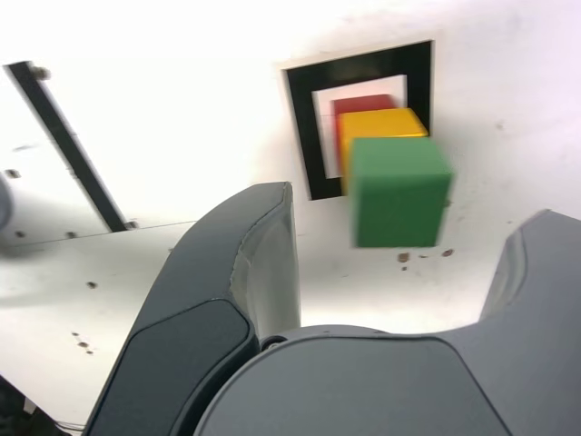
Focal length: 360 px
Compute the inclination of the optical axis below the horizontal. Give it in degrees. 55
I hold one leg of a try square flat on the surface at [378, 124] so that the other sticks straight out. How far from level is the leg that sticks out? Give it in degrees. 1
